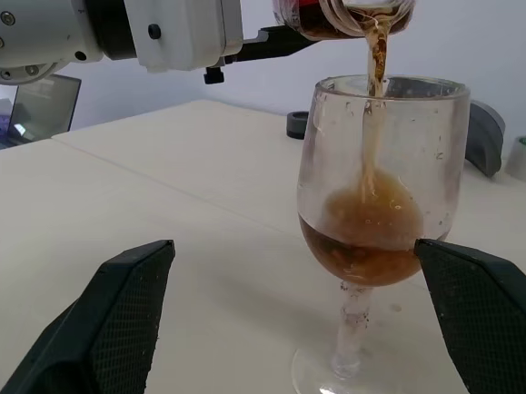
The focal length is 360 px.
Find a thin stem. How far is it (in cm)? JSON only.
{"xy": [347, 362], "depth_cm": 23.0}
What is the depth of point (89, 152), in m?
0.60
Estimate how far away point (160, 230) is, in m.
0.39
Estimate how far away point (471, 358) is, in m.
0.08
